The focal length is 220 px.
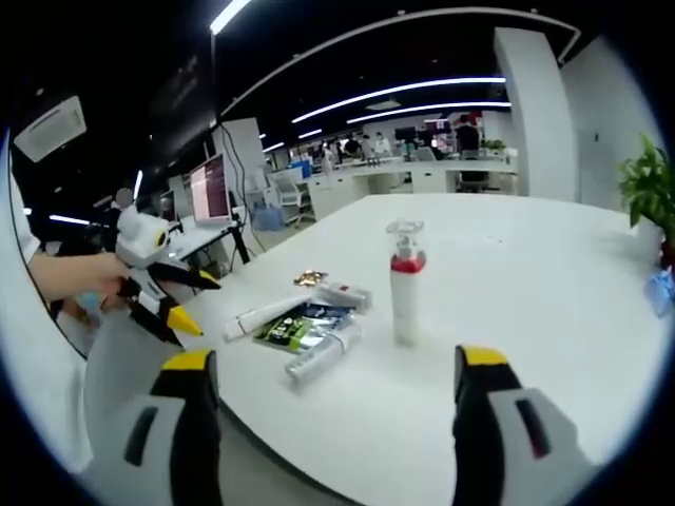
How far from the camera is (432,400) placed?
190 millimetres

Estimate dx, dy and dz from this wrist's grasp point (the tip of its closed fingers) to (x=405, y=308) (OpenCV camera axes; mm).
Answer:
(74, 13, 128)

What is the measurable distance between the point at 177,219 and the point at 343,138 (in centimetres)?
501.5

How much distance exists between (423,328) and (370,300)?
108 millimetres

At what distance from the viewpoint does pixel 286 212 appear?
370.5 cm

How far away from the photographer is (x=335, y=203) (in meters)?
3.00

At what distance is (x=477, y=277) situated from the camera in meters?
0.36

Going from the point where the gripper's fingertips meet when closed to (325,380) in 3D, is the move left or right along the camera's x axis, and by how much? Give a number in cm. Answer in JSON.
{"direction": "left", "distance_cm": 2.4}

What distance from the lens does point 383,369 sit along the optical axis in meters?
0.25

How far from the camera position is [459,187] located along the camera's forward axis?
280.9 centimetres

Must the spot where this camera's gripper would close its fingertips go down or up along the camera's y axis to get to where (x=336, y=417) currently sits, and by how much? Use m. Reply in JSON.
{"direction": "down", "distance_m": 0.132}

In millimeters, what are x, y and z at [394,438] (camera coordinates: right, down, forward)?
(61, 190, 160)

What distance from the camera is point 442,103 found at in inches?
168.30

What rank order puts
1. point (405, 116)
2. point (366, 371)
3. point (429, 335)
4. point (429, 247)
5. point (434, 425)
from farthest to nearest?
1. point (405, 116)
2. point (429, 247)
3. point (429, 335)
4. point (366, 371)
5. point (434, 425)

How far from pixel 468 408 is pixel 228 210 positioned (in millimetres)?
732

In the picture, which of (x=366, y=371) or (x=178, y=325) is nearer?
(x=178, y=325)

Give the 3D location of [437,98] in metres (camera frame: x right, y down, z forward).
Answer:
(2.621, -3.966, 4.243)

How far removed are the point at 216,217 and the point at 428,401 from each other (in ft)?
2.57

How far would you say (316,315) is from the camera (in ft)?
1.24

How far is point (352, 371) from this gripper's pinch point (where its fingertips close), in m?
0.17

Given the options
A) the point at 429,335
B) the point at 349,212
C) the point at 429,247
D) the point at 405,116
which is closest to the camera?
the point at 429,335

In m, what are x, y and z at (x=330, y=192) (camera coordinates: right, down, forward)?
(-0.067, -0.821, 2.966)

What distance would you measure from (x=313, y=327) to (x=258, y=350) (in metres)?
0.10

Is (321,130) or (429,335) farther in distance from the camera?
(321,130)

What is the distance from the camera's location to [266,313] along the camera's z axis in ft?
1.24

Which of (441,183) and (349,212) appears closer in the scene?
(349,212)

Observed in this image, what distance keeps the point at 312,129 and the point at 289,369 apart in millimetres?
5956
